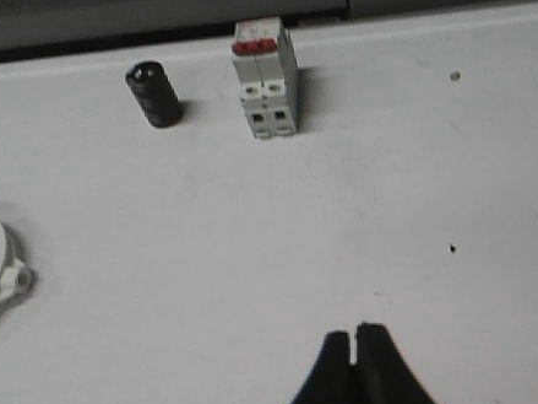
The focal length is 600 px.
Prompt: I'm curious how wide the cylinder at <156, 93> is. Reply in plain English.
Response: Around 3.0 cm across.

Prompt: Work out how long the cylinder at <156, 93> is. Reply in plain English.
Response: I'd guess 5.5 cm.

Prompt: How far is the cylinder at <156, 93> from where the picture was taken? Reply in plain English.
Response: Roughly 47.8 cm.

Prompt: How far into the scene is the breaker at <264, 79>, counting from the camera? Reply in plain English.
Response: It's 45.4 cm away.

